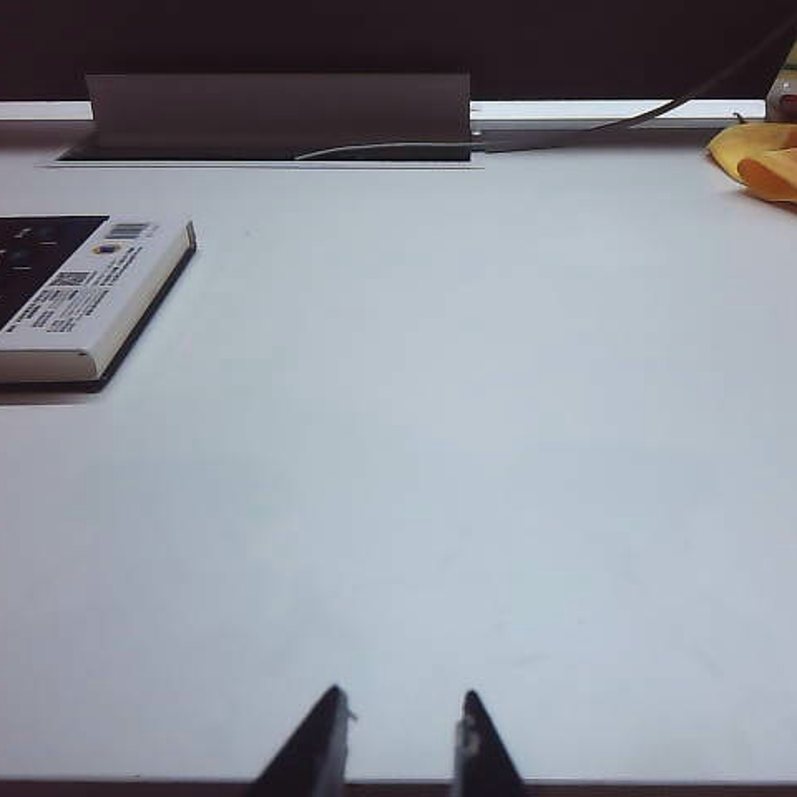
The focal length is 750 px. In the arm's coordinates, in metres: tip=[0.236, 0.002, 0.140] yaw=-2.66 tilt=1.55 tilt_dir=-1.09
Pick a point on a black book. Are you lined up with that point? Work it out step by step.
Black book: at (27, 291)
Spot straight below the gripper: below the picture
Offset right in the picture ≈ -0.244 m
Offset up in the picture ≈ 0.311 m
Picture right, in the arm's axes = (cos(yaw), sin(yaw)) = (cos(-2.66), sin(-2.66)) = (-0.886, -0.463)
Picture up, in the arm's axes = (-sin(yaw), cos(yaw)) = (0.463, -0.886)
Move = offset right × picture right + offset up × picture up = -0.244 × (-0.886, -0.463) + 0.311 × (0.463, -0.886) = (0.360, -0.163) m
Target = tip + move = (0.236, 0.002) + (0.360, -0.163) = (0.596, -0.161) m
Distance to move = √(0.360² + (-0.163)²) = 0.395 m
Lined up (within 0.02 m)? 0.395 ≥ 0.02, so no
